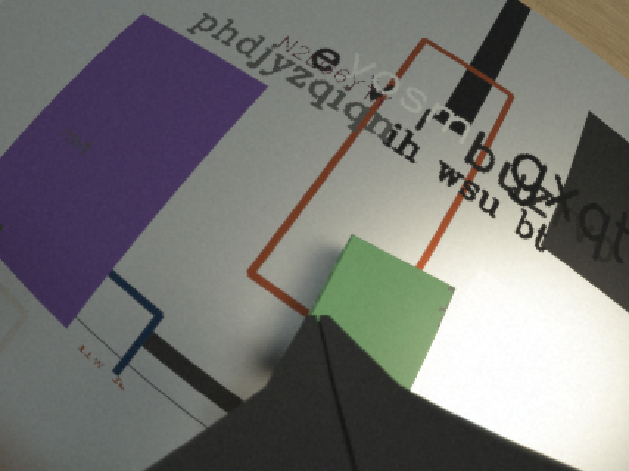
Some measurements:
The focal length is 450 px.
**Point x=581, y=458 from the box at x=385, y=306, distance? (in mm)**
Around 138 millimetres.

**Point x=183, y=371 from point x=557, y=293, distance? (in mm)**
Around 179 millimetres.

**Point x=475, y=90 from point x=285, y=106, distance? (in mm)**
Around 106 millimetres.

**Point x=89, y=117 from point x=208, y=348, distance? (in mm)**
Around 131 millimetres.

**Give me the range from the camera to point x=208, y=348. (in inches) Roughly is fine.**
Approximately 7 inches.

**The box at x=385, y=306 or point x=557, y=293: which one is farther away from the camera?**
Point x=557, y=293, I'd say.

